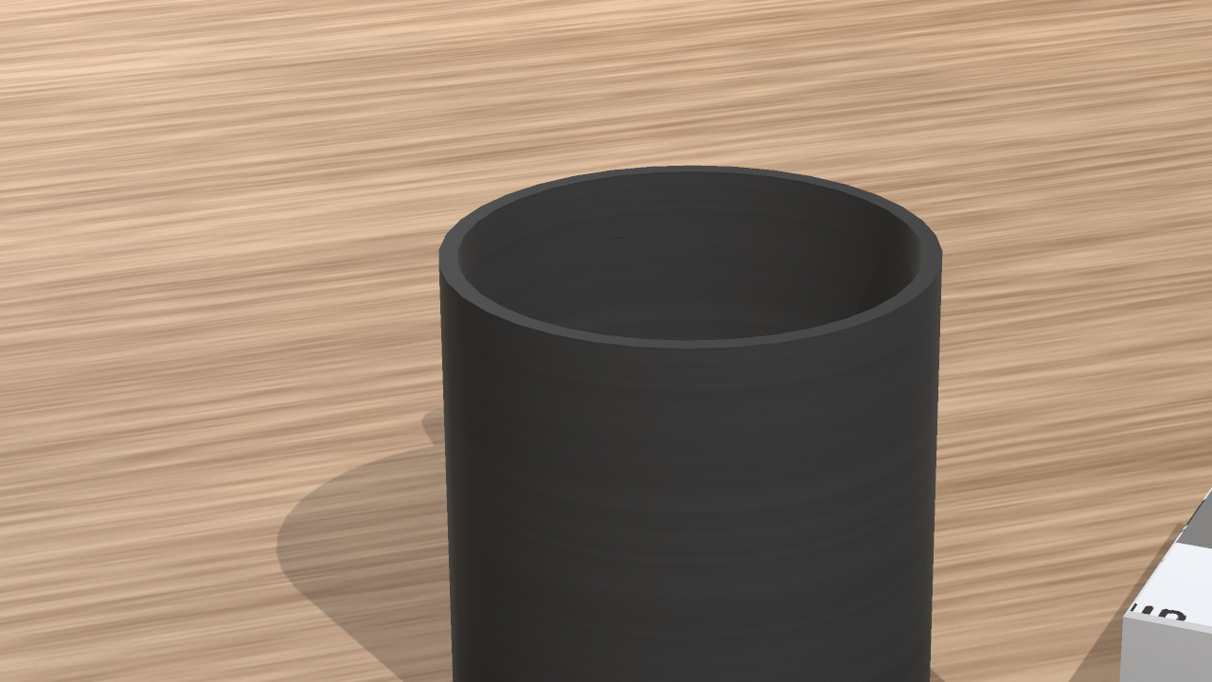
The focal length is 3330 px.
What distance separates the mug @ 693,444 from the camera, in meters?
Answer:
In this image, the depth of the mug @ 693,444 is roughly 0.494 m.
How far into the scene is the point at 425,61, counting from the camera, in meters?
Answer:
The point at 425,61 is at a depth of 0.867 m.
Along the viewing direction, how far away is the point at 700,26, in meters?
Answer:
Along the camera's viewing axis, the point at 700,26 is 0.892 m out.
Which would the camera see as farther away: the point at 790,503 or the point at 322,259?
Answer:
Of the two, the point at 790,503 and the point at 322,259, the farther is the point at 322,259.
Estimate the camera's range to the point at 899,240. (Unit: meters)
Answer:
In camera coordinates, the point at 899,240 has a depth of 0.538 m.
